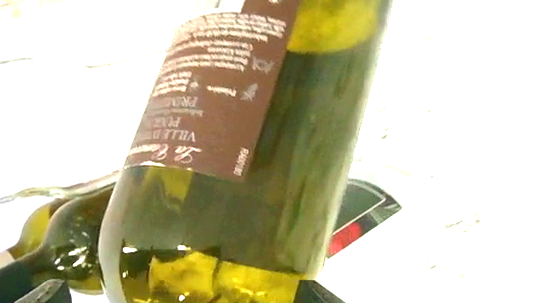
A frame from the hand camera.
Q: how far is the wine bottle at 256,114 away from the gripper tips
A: about 53 mm
